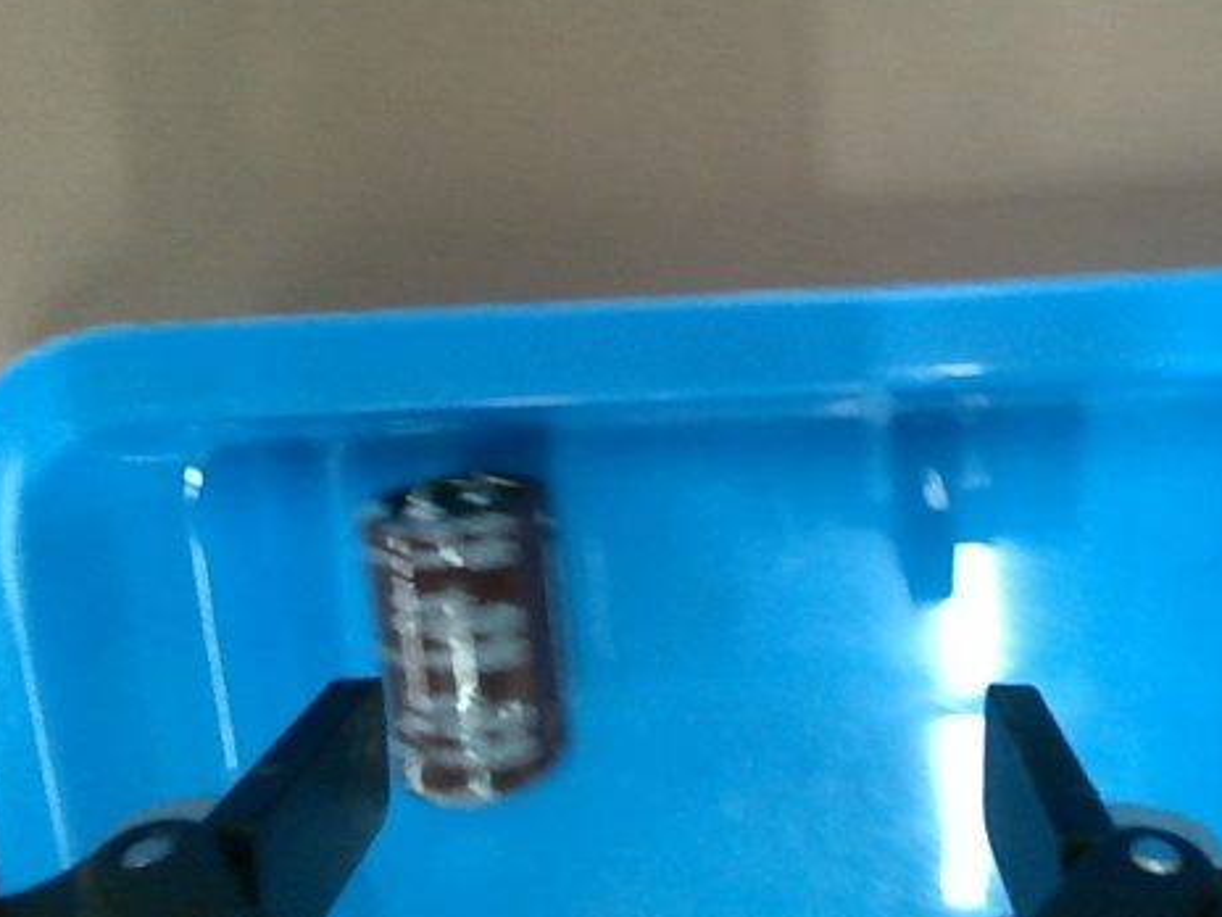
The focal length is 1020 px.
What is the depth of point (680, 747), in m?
0.187
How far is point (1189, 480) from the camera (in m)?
0.172
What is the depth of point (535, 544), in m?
0.168
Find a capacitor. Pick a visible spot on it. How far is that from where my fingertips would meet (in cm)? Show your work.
Where the fingertips would meet: pixel (684, 742), depth ~ 16.4 cm
Capacitor: pixel (456, 633), depth ~ 16.0 cm
Ahead = object depth - fingertip depth = 16.0 - 16.4 = -0.4 cm
Right of the fingertips ~ -3.6 cm
Down from the fingertips ~ -1.9 cm
Total distance = sqrt(ahead**2 + right**2 + down**2) = sqrt((-0.4)**2 + (-3.6)**2 + (-1.9)**2) = 4.1 cm
